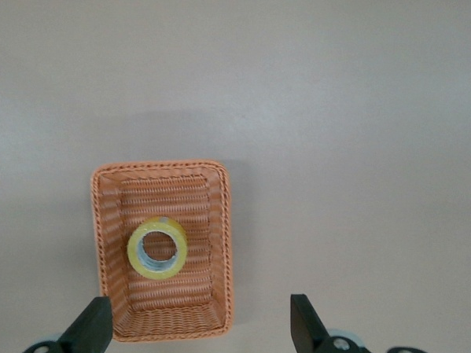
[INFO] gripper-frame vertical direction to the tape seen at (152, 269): Down
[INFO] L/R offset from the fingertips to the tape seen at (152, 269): Left 117 mm
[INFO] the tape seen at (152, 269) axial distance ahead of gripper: 401 mm
